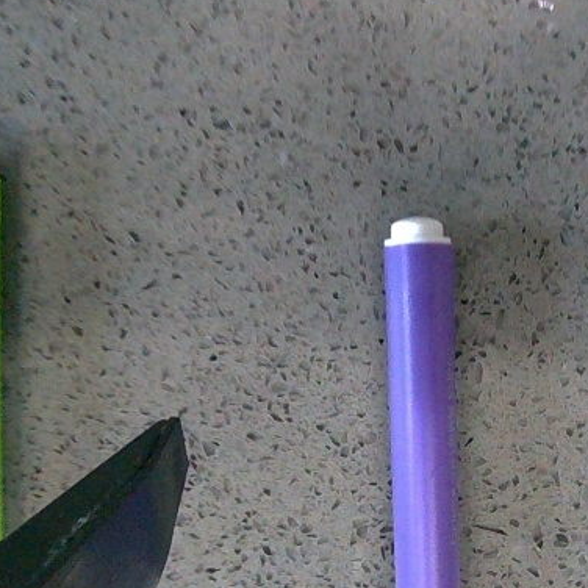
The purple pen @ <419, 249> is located 4.9 centimeters from the end effector's fingertips.
